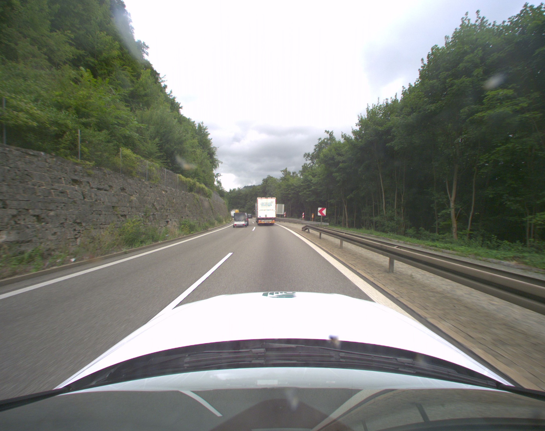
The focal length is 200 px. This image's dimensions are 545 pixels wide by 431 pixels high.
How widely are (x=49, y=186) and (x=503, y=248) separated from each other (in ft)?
68.2

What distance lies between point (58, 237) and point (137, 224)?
10.2 feet

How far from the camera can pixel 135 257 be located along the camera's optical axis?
7.82m

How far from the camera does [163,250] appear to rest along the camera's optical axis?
9414 mm

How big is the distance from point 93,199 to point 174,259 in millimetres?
5044

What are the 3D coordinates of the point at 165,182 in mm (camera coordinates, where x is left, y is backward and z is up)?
(9225, -16906, 2555)

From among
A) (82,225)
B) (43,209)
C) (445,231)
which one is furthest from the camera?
(445,231)

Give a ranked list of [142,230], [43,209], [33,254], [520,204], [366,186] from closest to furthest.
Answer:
[33,254] → [43,209] → [142,230] → [520,204] → [366,186]

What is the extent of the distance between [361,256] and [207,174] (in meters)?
32.3

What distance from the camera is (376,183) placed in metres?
25.7

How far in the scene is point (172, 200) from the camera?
16.3 m

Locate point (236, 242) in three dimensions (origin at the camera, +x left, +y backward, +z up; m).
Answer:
(2.26, -11.61, -1.57)

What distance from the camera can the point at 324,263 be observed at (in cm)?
635

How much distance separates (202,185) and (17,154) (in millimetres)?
20799

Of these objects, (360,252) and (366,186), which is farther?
(366,186)

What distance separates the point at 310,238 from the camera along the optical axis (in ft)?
42.1

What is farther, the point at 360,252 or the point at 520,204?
the point at 520,204

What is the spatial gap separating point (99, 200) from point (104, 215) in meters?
0.71

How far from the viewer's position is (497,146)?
37.7 ft

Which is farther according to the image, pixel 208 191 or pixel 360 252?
pixel 208 191

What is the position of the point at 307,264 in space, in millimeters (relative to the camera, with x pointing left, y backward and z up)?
(-966, -6282, -1511)

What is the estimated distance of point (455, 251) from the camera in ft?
36.1

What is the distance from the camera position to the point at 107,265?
6523mm
